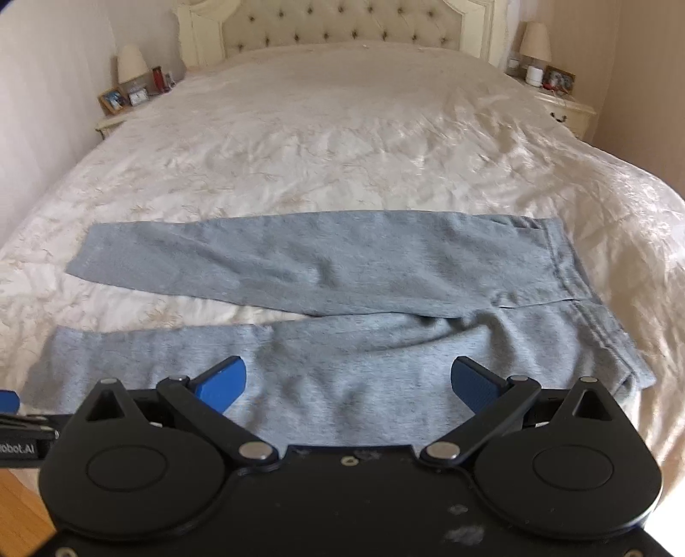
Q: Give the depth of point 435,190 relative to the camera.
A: ~525 millimetres
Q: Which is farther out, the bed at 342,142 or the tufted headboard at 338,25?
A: the tufted headboard
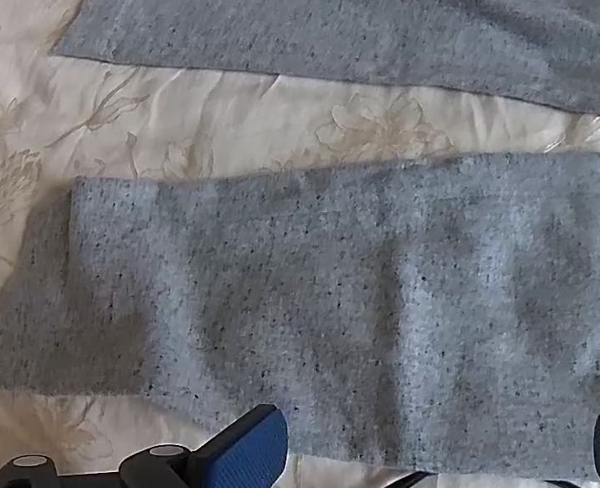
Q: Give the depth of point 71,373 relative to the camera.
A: ~355 millimetres
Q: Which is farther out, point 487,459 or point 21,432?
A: point 21,432
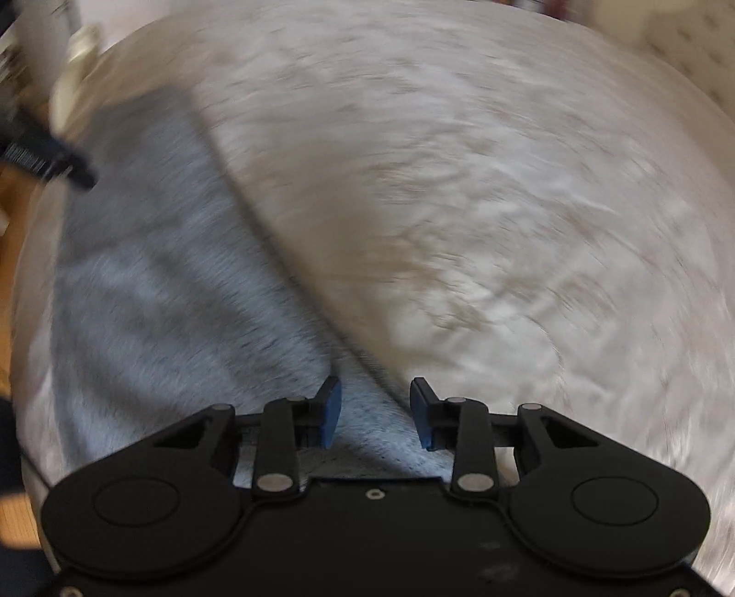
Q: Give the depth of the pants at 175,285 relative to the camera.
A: ~248 millimetres
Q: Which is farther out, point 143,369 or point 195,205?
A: point 195,205
